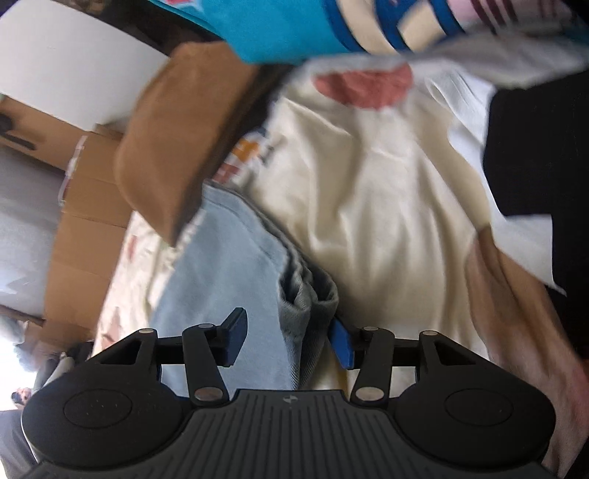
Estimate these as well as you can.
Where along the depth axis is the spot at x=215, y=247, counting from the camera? 27.9 cm
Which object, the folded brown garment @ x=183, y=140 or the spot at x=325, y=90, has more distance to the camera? the folded brown garment @ x=183, y=140
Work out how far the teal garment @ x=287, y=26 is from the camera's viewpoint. 12.5 cm
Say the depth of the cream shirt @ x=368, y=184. 18.7 cm
